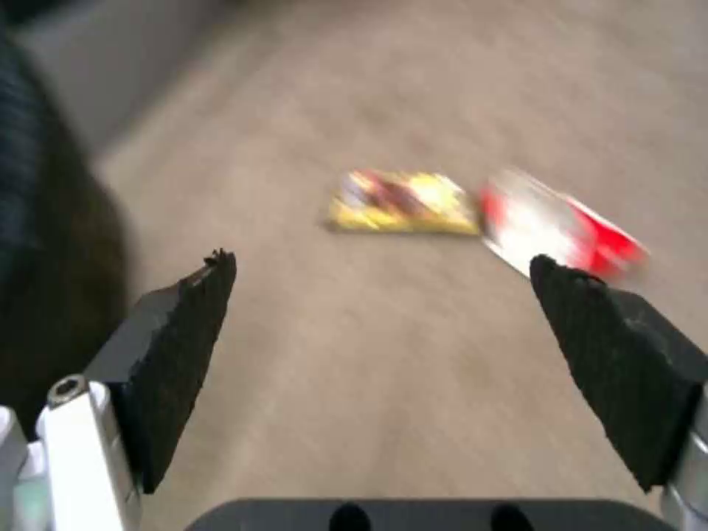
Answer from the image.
For this image, determine the depth of the point at x=290, y=391. No need to be exact. Tell me briefly.
The point at x=290, y=391 sits about 38 centimetres away.
I'd like the distance from the camera to the point at x=139, y=77. No need to be exact. Tell me briefly.
Its depth is about 79 centimetres.
I need to know which of the point at x=247, y=207 and the point at x=373, y=311 is farther from the camera. Tell me briefly.
The point at x=247, y=207 lies farther out.
How distant is the point at x=247, y=207 from the point at x=393, y=356? No need to be exact. Tell me briefly.
Roughly 32 centimetres.
Judging by depth only, is the point at x=150, y=46 nearer to the viewer than the point at x=393, y=356? Return a boolean.
false
